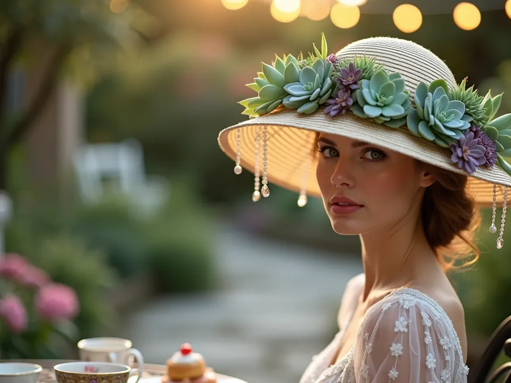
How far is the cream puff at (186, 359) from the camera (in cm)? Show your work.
Edge pixels: (166, 362), (205, 362)
Physical size ~ 5.6 cm
Size in the image = 205 - 166 = 39 px
Focal length ~ 1490 px
Distance = focal length * physical size / size in the image = 1490 * 5.6 / 39 = 213.9 cm
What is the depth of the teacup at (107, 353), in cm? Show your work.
Edge pixels: (77, 346), (136, 353)
Physical size ~ 8.4 cm
Size in the image = sqrt((136 - 77)**2 + (353 - 346)**2) = 59 px
Distance = focal length * physical size / size in the image = 1490 * 8.4 / 59 = 212.1 cm
